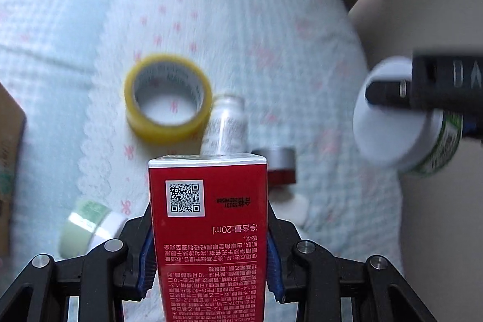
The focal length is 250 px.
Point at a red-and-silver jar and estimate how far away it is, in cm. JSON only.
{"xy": [280, 164], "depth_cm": 26.0}
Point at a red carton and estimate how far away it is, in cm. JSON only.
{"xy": [208, 245], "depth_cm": 7.5}
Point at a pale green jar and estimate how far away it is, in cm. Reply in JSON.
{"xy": [90, 225], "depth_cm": 17.9}
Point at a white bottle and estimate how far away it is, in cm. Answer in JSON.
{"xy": [225, 130], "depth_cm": 25.5}
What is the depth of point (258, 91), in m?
0.328
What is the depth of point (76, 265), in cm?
6.8
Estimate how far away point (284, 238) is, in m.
0.082
